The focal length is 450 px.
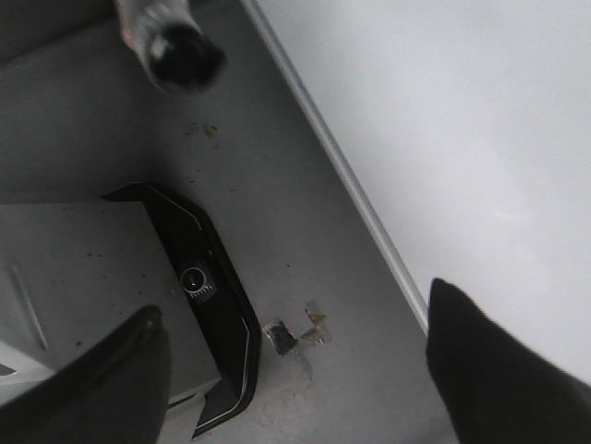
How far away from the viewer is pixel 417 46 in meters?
0.333

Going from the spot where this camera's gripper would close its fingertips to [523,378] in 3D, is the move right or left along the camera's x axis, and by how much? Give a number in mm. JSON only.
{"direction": "right", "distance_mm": 35}

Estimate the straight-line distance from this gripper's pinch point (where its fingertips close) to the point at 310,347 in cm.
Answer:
95.8

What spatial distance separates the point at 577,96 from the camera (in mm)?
262

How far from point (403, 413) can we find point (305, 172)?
58.7 cm

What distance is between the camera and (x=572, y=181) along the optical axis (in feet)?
0.908

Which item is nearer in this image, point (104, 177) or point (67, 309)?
point (67, 309)

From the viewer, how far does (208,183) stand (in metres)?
1.108

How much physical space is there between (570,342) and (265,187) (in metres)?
0.848

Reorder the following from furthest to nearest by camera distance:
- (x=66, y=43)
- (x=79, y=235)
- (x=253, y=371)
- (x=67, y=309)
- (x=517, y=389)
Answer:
(x=66, y=43) → (x=253, y=371) → (x=79, y=235) → (x=67, y=309) → (x=517, y=389)

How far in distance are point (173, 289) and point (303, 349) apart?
355 millimetres

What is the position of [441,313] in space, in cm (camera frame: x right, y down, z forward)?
(3.4, 2.3, 10.4)

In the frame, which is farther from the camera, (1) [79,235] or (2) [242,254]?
(2) [242,254]

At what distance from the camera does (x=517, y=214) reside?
31.0 cm

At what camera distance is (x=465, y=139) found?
0.324 m

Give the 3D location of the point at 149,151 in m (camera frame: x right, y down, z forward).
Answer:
(-0.354, -0.148, 1.124)

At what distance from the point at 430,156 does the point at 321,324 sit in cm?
75.4

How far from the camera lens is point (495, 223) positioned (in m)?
0.325

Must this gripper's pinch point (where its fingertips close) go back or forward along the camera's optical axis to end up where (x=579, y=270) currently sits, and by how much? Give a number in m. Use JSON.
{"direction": "forward", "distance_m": 0.172}

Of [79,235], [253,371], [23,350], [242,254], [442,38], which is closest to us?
[442,38]

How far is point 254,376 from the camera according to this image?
97.5 centimetres

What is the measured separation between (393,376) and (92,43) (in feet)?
3.606

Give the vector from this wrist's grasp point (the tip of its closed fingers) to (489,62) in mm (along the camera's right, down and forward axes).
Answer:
(124, -128, 179)

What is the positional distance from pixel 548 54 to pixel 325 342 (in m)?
0.863

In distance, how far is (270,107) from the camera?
3.731ft

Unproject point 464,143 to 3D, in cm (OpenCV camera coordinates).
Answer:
(12.2, -4.8, 32.6)

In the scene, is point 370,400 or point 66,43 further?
point 66,43
